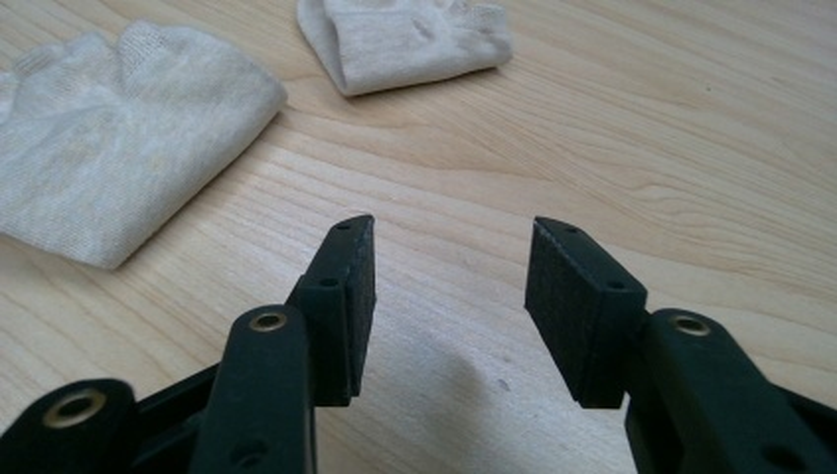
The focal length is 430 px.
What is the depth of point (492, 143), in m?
0.18
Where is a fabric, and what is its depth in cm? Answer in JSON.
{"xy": [387, 44], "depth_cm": 17.5}
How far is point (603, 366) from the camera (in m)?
0.07
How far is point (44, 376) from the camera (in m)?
0.11
